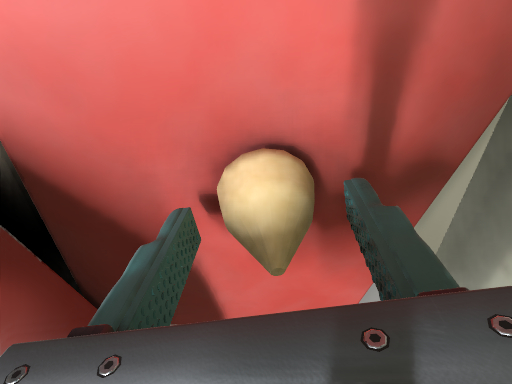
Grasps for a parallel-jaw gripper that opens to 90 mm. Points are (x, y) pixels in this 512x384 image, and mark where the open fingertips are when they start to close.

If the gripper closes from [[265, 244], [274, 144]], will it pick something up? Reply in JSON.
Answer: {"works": true}

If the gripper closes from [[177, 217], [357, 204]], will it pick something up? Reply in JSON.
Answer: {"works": true}

